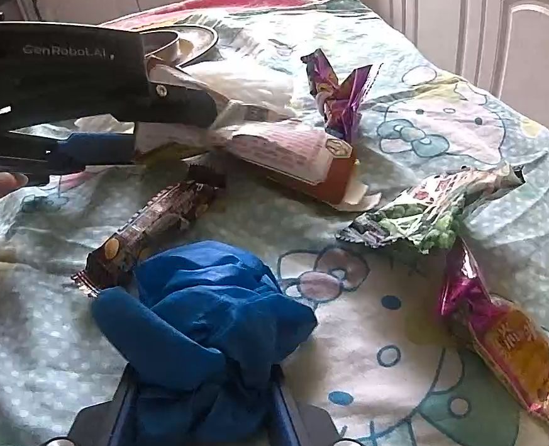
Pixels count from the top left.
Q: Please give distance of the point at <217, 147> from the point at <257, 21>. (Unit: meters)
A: 0.291 meters
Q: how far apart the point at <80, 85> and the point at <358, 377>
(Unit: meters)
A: 0.132 meters
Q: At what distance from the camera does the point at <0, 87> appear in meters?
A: 0.089 meters
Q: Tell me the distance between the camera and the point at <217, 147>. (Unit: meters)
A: 0.181 meters
